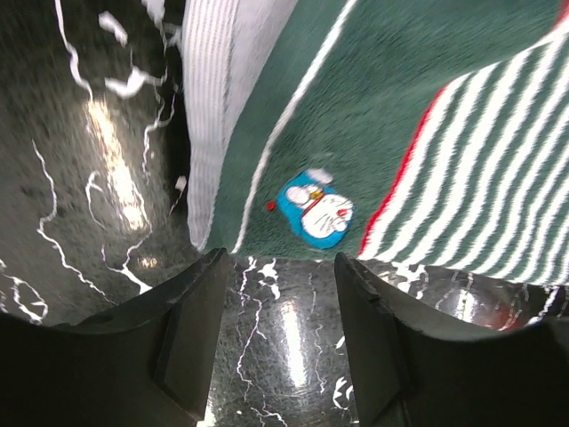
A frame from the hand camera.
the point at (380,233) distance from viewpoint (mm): 184
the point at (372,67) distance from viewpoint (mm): 141
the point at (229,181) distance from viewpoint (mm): 155
